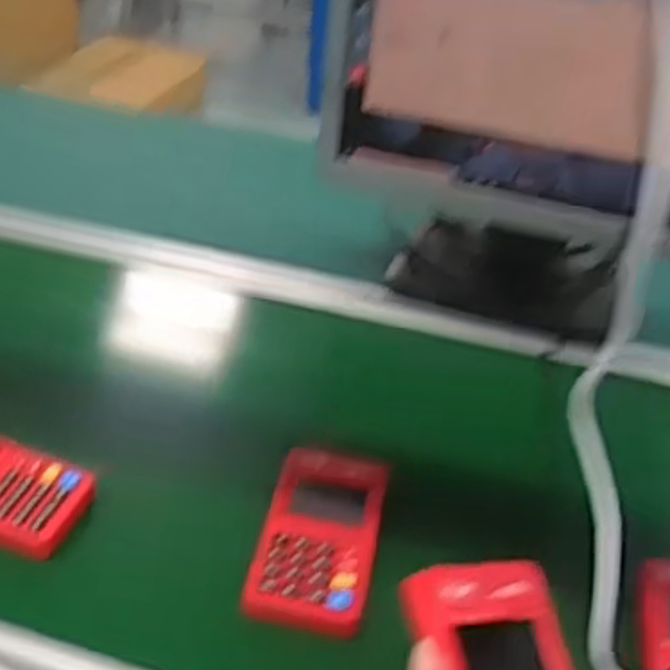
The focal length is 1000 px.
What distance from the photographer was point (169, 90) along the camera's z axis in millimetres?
2068

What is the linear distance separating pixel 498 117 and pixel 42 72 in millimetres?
1641

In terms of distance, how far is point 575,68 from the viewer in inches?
30.55

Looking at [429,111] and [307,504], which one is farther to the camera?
[429,111]

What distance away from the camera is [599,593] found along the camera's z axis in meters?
0.385

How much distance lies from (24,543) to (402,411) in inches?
24.70

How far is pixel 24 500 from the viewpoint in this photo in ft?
2.050

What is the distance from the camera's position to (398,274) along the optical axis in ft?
2.947

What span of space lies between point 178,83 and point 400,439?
117.5 cm

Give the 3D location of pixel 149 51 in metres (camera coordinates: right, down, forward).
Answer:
(-0.392, -0.599, 2.082)

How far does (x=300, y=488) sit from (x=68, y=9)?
1778 mm

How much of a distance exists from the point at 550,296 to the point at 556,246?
1.81 inches

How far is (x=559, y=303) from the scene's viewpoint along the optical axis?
0.929 m

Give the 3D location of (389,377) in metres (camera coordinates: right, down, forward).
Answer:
(0.062, 0.049, 1.160)

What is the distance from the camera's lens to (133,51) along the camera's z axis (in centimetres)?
207.0

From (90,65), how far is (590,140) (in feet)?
5.076

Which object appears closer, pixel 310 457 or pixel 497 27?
pixel 310 457

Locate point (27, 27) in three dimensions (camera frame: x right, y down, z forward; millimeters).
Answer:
(-665, -667, 2112)

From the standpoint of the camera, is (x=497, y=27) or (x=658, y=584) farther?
(x=497, y=27)

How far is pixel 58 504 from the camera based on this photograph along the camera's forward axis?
0.628 m

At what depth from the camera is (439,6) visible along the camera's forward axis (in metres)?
0.776
